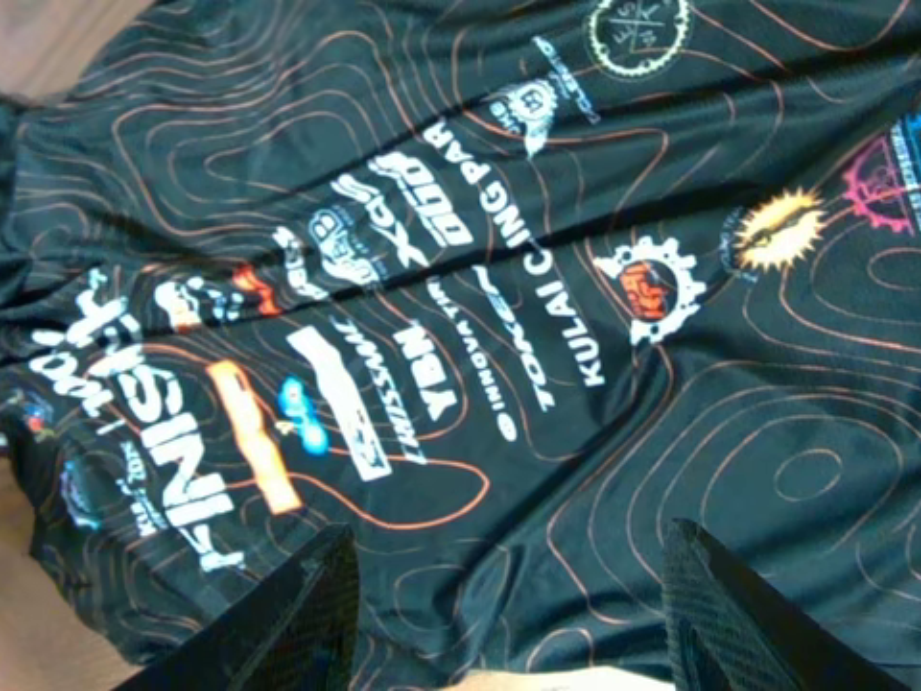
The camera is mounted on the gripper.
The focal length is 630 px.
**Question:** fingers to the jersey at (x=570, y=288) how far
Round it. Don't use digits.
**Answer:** twenty-one centimetres

